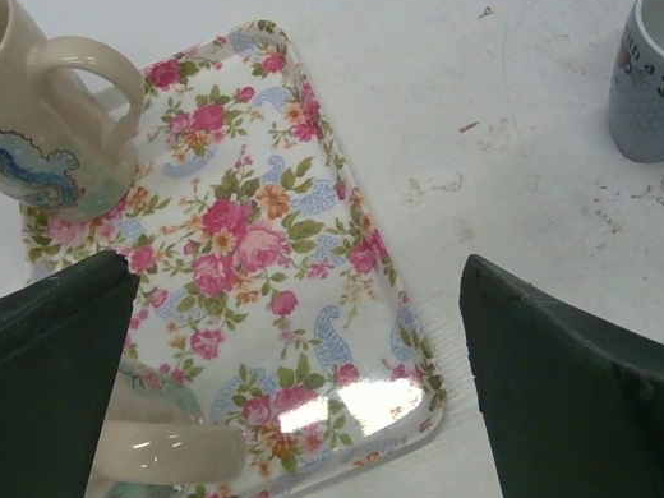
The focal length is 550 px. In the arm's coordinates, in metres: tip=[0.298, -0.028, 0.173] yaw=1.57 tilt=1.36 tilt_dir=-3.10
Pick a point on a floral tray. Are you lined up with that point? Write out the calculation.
Floral tray: pixel (273, 316)
Going straight down, the gripper lands at: (368, 370)
Error right in the image ≈ -0.053 m
Error up in the image ≈ 0.032 m
Image right, in the arm's axes = (cos(yaw), sin(yaw)) = (cos(1.57), sin(1.57)) = (0.001, 1.000)
Image up, in the arm's axes = (-sin(yaw), cos(yaw)) = (-1.000, 0.001)
Move = error right × image right + error up × image up = -0.053 × (0.001, 1.000) + 0.032 × (-1.000, 0.001) = (-0.032, -0.053) m
Goal = tip + move = (0.298, -0.028) + (-0.032, -0.053) = (0.266, -0.081) m
Length of the move = √((-0.032)² + (-0.053)²) = 0.062 m
Lined up (within 0.02 m)? 0.062 ≥ 0.02, so no
